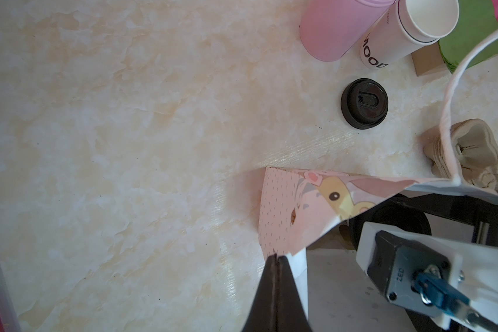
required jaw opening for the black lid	9 cm
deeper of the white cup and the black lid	The black lid
